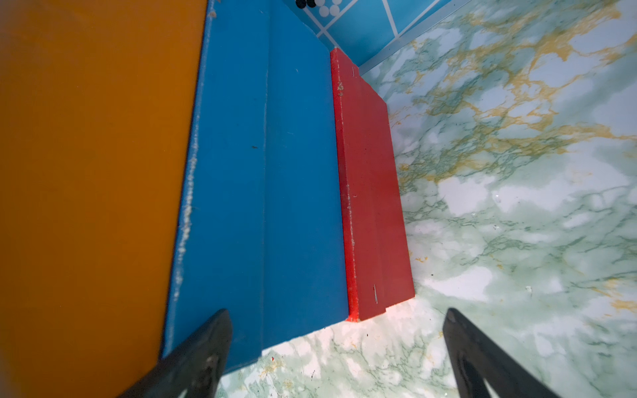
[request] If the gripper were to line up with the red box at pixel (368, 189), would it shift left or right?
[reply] Going by the photo, right.
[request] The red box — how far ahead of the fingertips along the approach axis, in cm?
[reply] Still 13.6cm.
